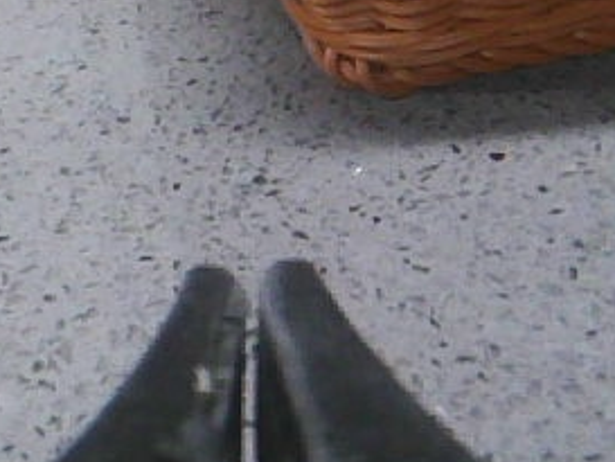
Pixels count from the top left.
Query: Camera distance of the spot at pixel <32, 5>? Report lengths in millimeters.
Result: About 252 mm.
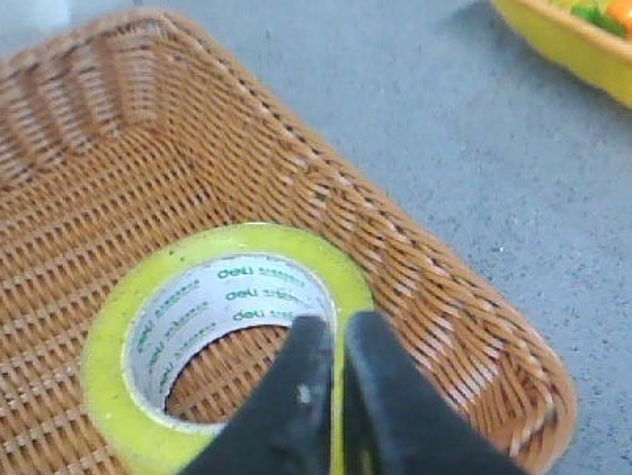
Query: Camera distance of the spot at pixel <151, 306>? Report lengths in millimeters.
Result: About 302 mm.
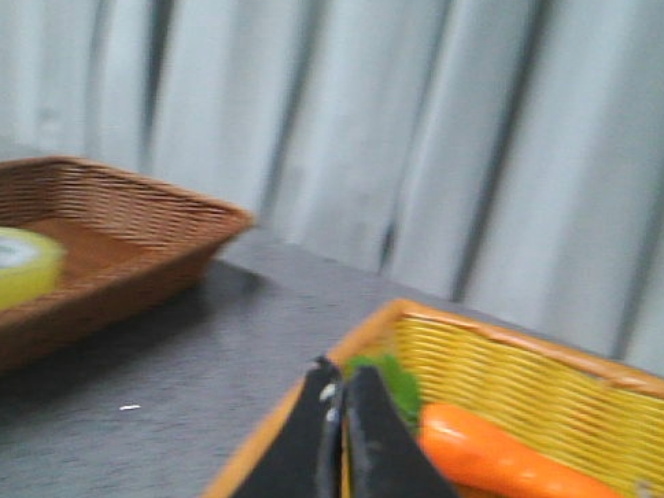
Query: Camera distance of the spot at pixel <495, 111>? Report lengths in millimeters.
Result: About 632 mm.
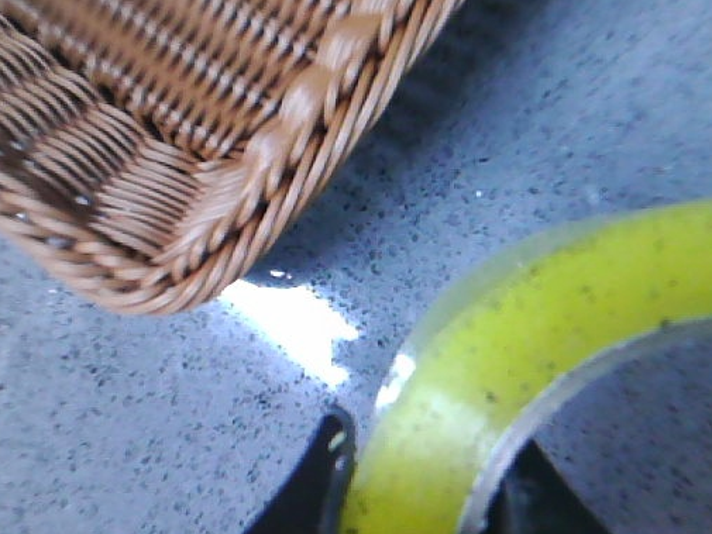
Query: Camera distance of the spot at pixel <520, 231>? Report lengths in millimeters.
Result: About 234 mm.
